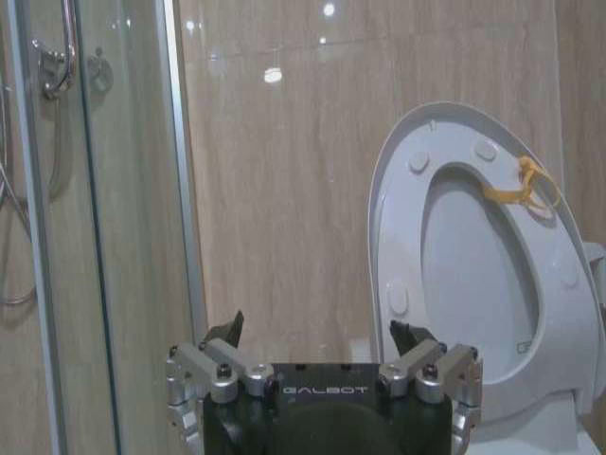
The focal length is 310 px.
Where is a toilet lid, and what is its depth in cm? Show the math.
Position in the image: (493, 275)
Edges: (371, 269), (582, 252)
Size in the image = √((582 - 371)² + (269 - 252)²) = 212 px
True size ≈ 36.6 cm
Distance from the camera = focal length × true size / size in the image = 310 × 36.6 / 212 = 53.5 cm
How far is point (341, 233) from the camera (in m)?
0.852
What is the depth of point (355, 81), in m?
0.847
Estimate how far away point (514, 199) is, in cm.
55.6
